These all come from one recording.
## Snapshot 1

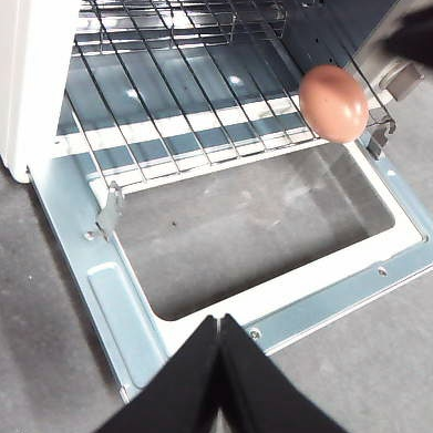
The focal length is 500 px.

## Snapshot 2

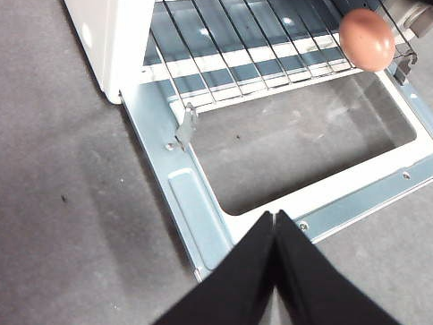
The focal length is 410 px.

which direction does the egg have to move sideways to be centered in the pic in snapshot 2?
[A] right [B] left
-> [B] left
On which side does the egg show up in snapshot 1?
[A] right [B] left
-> [A] right
